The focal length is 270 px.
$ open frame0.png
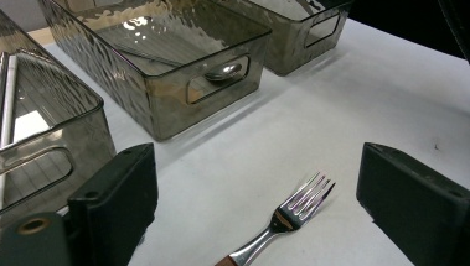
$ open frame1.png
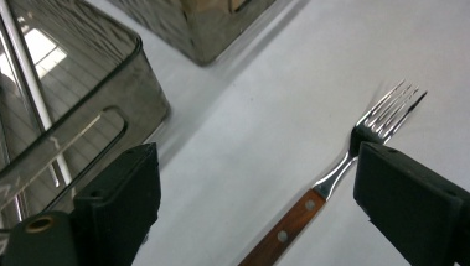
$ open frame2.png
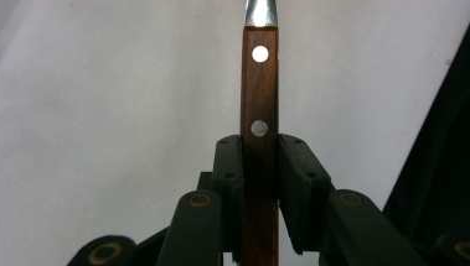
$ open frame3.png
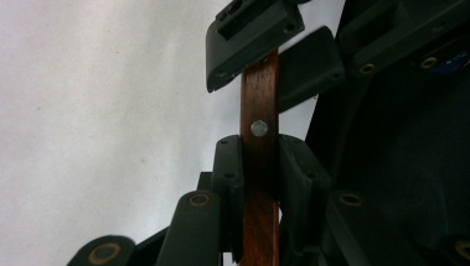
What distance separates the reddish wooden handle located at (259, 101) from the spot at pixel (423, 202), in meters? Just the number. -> 0.191
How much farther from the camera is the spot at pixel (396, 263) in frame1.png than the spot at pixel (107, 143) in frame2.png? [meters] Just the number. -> 0.029
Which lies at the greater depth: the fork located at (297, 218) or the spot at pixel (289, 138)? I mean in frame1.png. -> spot at pixel (289, 138)
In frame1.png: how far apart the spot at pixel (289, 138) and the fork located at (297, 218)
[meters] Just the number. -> 0.058
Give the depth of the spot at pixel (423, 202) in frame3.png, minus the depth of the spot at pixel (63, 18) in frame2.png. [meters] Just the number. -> 0.070
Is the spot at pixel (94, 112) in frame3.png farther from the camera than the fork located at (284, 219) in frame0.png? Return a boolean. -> False
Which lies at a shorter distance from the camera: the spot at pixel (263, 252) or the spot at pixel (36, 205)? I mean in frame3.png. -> spot at pixel (263, 252)
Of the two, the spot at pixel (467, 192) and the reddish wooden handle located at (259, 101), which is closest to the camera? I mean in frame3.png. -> reddish wooden handle located at (259, 101)
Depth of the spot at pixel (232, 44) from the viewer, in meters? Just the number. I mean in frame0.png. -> 0.340
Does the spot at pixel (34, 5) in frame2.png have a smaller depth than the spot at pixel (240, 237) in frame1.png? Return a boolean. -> True
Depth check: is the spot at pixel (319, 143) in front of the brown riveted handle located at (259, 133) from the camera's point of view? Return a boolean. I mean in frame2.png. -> False
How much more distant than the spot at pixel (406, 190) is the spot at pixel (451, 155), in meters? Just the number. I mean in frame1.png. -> 0.115
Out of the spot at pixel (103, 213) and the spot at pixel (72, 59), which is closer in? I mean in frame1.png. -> spot at pixel (103, 213)
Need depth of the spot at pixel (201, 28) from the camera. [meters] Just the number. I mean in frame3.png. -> 0.148
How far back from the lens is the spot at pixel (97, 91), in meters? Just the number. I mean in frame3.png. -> 0.139
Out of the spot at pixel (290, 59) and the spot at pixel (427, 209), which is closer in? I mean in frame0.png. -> spot at pixel (427, 209)
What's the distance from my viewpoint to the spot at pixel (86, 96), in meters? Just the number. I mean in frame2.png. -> 0.135
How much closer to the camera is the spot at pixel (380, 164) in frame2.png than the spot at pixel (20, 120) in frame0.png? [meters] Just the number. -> 0.112
